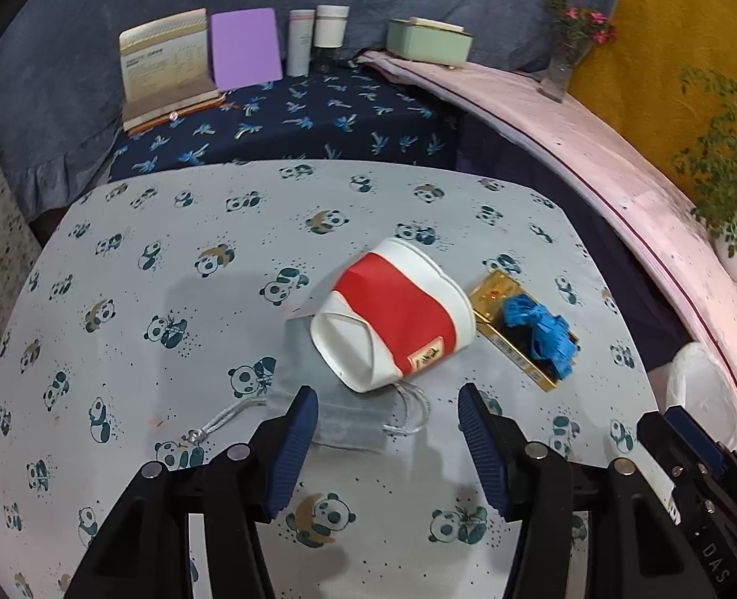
Comparing the spot at pixel (x=565, y=156) with the spot at pixel (x=332, y=216), the nearer to the camera is the spot at pixel (x=332, y=216).
The distance between the lens and the spot at pixel (x=466, y=354) is 205mm.
The spot at pixel (x=211, y=78) sits 515mm from the camera.
The spot at pixel (x=499, y=459) has a depth from the camera of 69mm.
Along the camera's viewing axis, the spot at pixel (x=589, y=340) is 224mm out.
Going straight from the spot at pixel (x=332, y=216) to the spot at pixel (x=587, y=325) covers 251mm.
